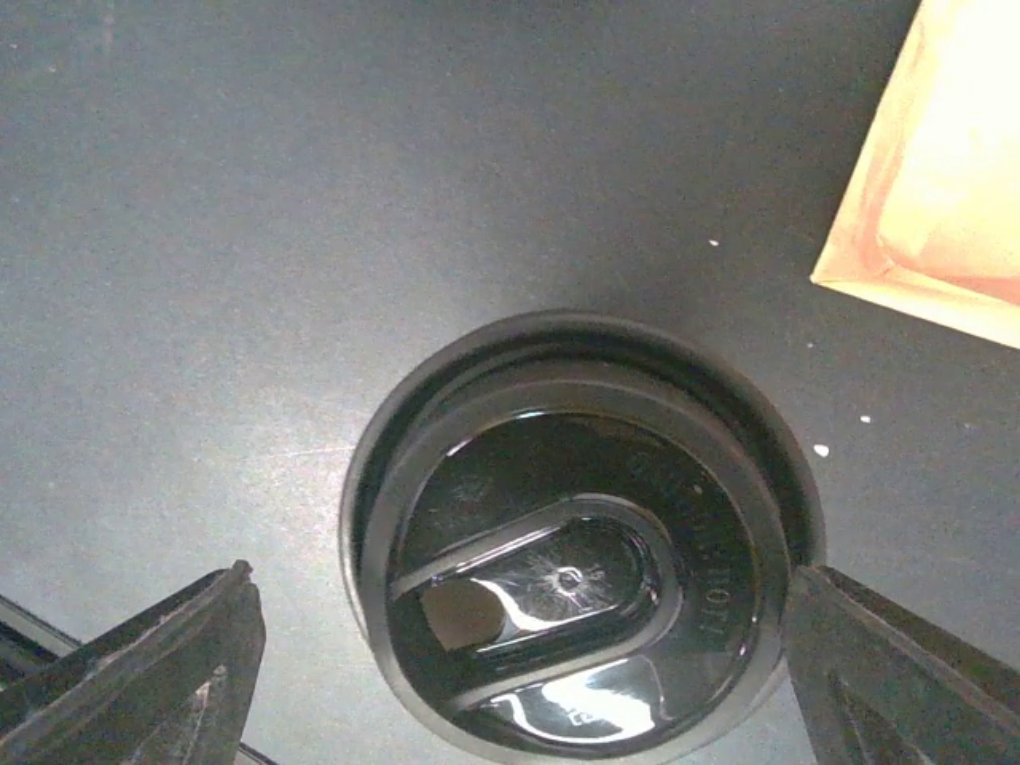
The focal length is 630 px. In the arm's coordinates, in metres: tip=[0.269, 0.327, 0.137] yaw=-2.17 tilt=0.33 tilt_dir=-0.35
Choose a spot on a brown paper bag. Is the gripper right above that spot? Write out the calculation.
Brown paper bag: pixel (921, 243)
Going straight down, the gripper lands at: (526, 574)
Error right in the picture ≈ 0.088 m
Error up in the picture ≈ 0.059 m
Picture right, in the arm's axes = (cos(yaw), sin(yaw)) = (cos(-2.17), sin(-2.17)) = (-0.564, -0.826)
Picture up, in the arm's axes = (-sin(yaw), cos(yaw)) = (0.826, -0.564)
Move = error right × picture right + error up × picture up = 0.088 × (-0.564, -0.826) + 0.059 × (0.826, -0.564) = (-0.001, -0.106) m
Target = tip + move = (0.269, 0.327) + (-0.001, -0.106) = (0.268, 0.221) m
Distance to move = √((-0.001)² + (-0.106)²) = 0.106 m
Lined up (within 0.02 m)? 0.106 ≥ 0.02, so no
